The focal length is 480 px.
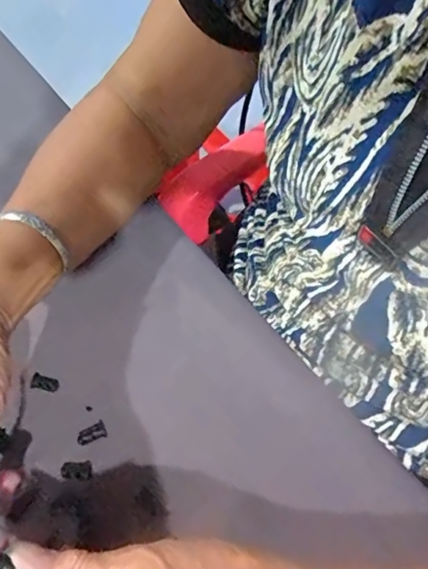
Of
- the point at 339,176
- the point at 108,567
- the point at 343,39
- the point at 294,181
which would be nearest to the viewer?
the point at 108,567

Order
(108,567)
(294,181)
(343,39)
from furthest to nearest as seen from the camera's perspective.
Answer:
(294,181)
(343,39)
(108,567)

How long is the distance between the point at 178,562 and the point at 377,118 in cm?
20.9

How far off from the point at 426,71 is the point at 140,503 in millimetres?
256

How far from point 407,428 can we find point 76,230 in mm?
246

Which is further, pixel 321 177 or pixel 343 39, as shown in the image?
pixel 321 177

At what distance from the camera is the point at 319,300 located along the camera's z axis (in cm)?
28.7

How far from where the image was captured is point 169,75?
1.091 feet

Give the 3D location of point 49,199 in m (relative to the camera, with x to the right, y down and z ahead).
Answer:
(-0.102, -0.052, 0.300)

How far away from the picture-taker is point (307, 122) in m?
0.258

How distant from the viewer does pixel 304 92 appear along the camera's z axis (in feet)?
0.838

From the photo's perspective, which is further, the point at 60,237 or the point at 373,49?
the point at 60,237

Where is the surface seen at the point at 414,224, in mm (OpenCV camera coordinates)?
(91, -28, 219)

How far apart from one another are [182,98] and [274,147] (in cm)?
8.4

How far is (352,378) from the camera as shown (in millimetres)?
308

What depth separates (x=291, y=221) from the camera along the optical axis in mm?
319

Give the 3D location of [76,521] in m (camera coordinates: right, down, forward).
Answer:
(-0.075, 0.129, 0.264)

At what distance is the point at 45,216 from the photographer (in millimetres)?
293

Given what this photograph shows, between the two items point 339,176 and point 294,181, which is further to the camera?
point 294,181

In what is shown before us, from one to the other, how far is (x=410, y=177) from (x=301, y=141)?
7.4 cm

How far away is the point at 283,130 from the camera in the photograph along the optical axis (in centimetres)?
28.6

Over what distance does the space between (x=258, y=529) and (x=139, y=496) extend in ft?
0.225

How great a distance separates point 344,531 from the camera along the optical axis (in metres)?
0.262
